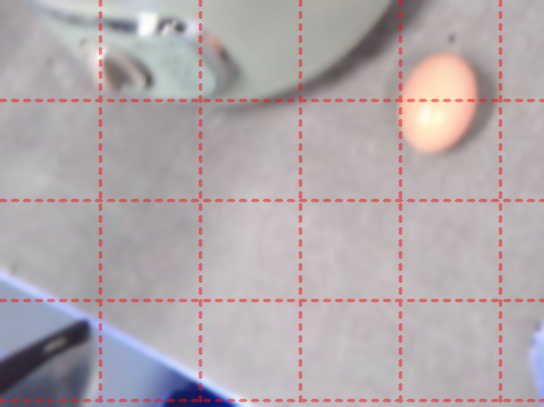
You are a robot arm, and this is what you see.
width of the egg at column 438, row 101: 4 cm.
